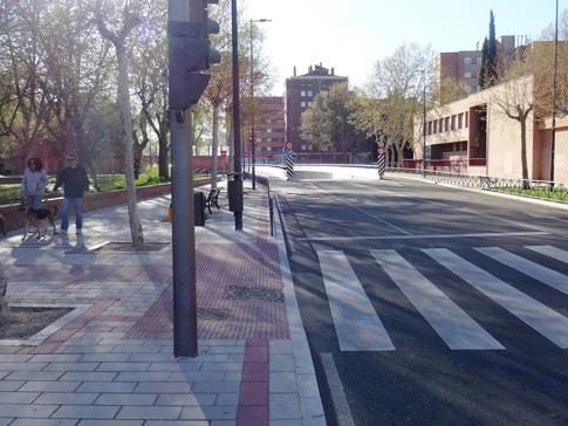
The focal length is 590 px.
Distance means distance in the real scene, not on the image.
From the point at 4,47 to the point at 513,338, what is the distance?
69.0ft

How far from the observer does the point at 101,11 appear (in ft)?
38.5

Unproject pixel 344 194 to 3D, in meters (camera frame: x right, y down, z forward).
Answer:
(3.15, -0.94, 30.62)

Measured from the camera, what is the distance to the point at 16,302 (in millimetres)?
7166

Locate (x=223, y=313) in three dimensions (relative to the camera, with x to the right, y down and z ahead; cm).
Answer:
(-70, 116, 682)

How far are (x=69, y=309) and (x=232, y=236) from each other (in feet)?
22.2

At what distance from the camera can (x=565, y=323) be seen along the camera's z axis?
21.3 feet

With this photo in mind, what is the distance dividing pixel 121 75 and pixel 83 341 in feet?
21.8

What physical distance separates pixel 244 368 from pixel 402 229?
1055cm

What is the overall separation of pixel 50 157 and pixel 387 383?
46662mm

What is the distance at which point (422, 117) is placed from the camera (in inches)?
2582

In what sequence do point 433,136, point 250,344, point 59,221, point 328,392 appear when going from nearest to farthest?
point 328,392
point 250,344
point 59,221
point 433,136

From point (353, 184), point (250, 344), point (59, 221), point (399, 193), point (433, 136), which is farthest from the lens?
point (433, 136)

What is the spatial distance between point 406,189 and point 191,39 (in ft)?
108

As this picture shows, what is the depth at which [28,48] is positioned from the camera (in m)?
21.7

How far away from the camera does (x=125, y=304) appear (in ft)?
23.3

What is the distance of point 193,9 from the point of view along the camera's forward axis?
5.06 m

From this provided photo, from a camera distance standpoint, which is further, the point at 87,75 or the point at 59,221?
the point at 87,75

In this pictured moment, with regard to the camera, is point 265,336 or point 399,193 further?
point 399,193

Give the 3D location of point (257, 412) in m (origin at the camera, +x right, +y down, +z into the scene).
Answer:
(-0.19, 1.38, 4.08)

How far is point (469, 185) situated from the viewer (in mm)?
37481

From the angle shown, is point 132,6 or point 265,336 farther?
point 132,6

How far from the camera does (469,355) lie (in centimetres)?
554
